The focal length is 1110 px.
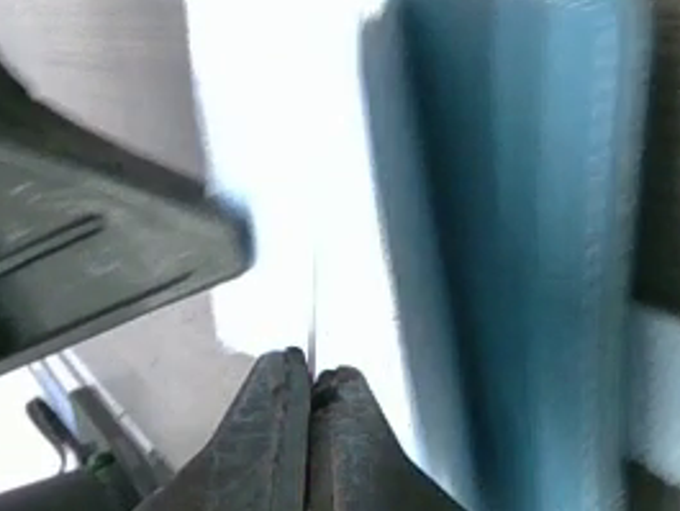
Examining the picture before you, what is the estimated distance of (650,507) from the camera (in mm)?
153

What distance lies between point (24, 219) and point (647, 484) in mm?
165

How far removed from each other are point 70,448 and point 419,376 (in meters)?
0.436

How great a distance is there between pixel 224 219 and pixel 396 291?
0.288 feet

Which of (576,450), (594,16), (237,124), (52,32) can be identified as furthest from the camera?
(52,32)

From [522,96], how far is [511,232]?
2.0 cm

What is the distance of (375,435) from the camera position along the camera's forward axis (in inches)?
4.46

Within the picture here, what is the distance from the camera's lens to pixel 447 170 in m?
0.170

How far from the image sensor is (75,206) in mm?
256

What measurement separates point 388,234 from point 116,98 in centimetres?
24.1

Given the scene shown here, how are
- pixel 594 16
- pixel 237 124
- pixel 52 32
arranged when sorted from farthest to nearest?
pixel 52 32
pixel 237 124
pixel 594 16

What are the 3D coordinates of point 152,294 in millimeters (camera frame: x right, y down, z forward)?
(-43, 9, 255)

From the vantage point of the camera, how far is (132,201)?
25.2 cm

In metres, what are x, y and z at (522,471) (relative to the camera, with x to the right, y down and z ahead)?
(0.027, 0.032, 0.167)

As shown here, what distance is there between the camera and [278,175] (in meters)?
0.224

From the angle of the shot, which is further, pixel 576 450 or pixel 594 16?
pixel 576 450

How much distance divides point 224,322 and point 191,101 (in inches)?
2.59

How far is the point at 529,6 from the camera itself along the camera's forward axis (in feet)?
0.471

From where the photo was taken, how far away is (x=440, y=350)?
17.2cm

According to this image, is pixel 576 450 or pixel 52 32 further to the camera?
pixel 52 32

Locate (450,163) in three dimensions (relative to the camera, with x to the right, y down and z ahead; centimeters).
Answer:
(1.7, -1.4, 16.9)

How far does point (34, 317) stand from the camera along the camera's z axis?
26.8 centimetres
